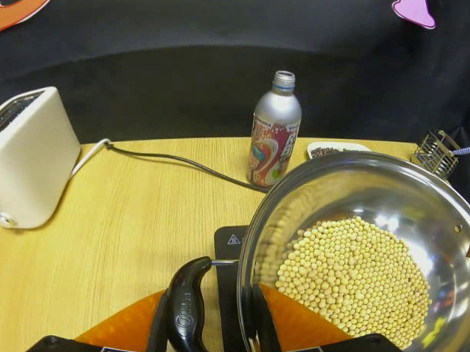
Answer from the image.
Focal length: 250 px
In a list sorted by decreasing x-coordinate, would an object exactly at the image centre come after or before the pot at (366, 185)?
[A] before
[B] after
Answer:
[B]
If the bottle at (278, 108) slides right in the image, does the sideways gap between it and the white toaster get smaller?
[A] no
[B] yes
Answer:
[A]
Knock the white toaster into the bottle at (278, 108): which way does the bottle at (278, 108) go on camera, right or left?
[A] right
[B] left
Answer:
[A]
